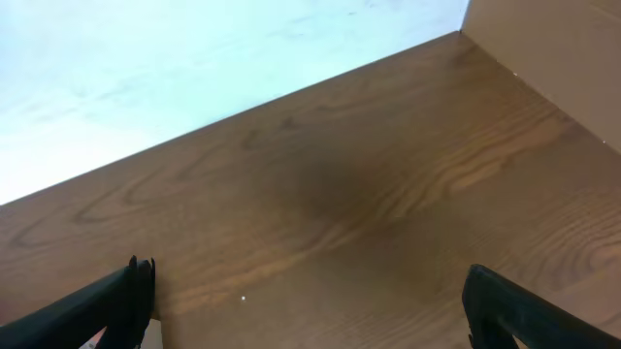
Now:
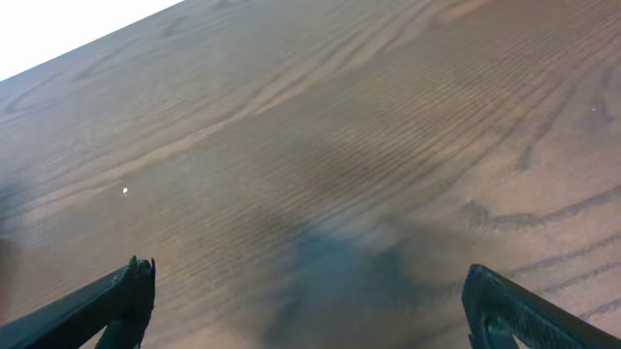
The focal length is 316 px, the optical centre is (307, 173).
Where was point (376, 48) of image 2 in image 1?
[408, 206]
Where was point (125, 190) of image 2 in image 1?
[243, 298]
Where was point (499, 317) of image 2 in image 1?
on the gripper
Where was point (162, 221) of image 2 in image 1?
[275, 327]
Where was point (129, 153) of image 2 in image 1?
[240, 265]
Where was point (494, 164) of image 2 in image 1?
hidden
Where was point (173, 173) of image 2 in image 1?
[276, 289]
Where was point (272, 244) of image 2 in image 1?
out of view
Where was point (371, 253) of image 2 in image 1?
out of view
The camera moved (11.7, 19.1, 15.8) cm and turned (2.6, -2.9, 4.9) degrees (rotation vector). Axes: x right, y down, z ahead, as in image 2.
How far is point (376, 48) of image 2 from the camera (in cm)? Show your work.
Match in image 1: (408, 206)
Lens distortion: small
With the camera's turn undone = (408, 206) rotated by (-2.6, 2.9, -4.9) degrees = (430, 212)
Disparity in y = 212 - 48 = 164 px
Pixels from centre = 212 - 173 = 39 px
Depth = (focal length * move down - pixels from centre * move ahead) / disparity = (316 * 19.1 - 39 * 15.8) / 164 = (6035.6 - 616.2) / 164 = 5419.4 / 164 = 33.0 cm
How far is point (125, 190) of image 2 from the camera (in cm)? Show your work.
Match in image 1: (243, 298)
Lens distortion: small
With the camera's turn undone = (243, 298) rotated by (-2.6, 2.9, -4.9) degrees = (270, 318)
Disparity in x = 270 - 125 = 145 px
Pixels from centre = 270 - 307 = -37 px
Depth = (focal length * move right - pixels from centre * move ahead) / disparity = (316 * 11.7 - (-37) * 15.8) / 145 = (3697.2 - (-584.6)) / 145 = 4281.8 / 145 = 29.5 cm
